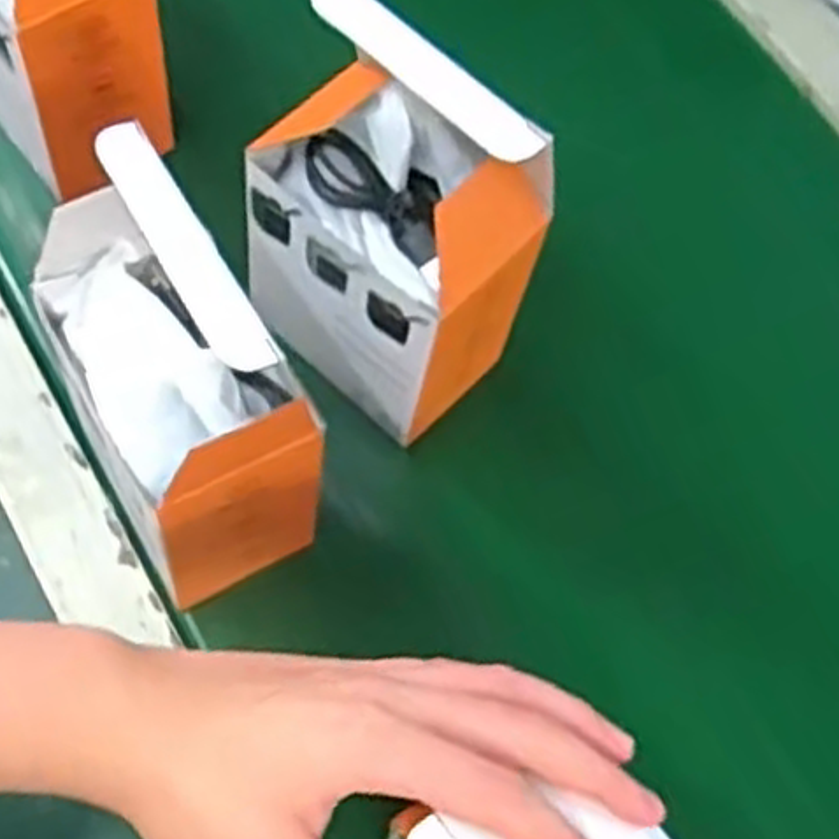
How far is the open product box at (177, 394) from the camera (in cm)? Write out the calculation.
Edges: (96, 136), (311, 544)
True span ≈ 16.6 cm
Apparent span = √((311 − 96)² + (544 − 136)²) = 461 px
Focal length ≈ 1170 px
Distance from the camera = focal length × true span / apparent span = 1170 × 16.6 / 461 = 42.1 cm
